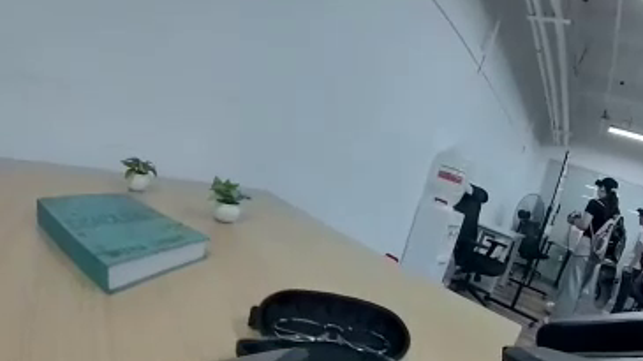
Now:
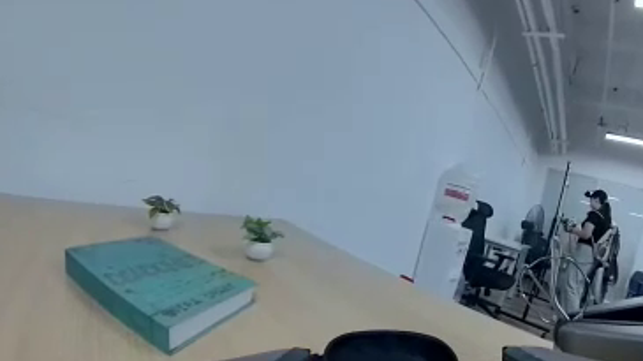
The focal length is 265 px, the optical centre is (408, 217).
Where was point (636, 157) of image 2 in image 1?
[639, 153]
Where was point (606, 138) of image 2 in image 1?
[609, 131]
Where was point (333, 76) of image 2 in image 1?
[324, 48]
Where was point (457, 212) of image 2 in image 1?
[449, 194]
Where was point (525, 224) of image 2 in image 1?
[522, 213]
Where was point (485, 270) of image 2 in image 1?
[476, 255]
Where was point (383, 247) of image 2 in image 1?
[371, 225]
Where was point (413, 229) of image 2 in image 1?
[403, 210]
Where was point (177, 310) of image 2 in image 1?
[121, 253]
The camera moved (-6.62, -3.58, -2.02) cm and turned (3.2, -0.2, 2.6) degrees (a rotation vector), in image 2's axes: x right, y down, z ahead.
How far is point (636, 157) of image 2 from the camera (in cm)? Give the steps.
Match in image 1: (639, 153)
Lens distortion: too large to triangulate
Estimated depth ≈ 437.7 cm
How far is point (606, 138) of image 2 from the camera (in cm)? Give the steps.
Match in image 1: (609, 131)
Lens distortion: too large to triangulate
Estimated depth ≈ 467.1 cm
